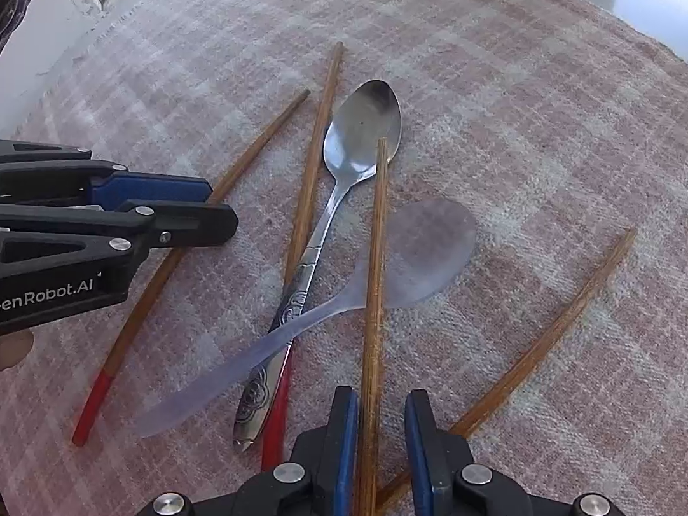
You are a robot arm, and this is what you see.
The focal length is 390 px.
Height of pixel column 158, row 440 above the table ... 0.0 cm
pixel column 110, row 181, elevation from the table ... 4.9 cm
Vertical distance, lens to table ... 13.8 cm
